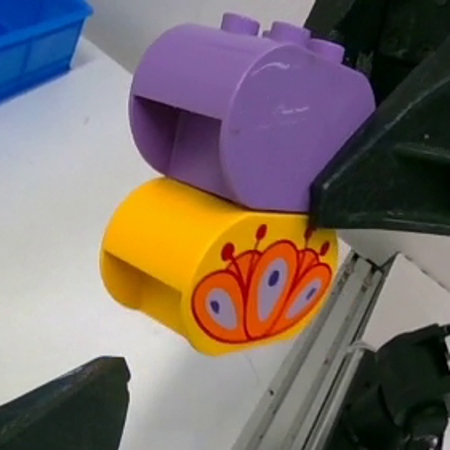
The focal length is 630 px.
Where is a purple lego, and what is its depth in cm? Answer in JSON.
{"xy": [242, 116], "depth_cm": 13.6}
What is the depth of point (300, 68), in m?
0.145
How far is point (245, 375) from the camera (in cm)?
61.7
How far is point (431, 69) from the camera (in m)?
0.184
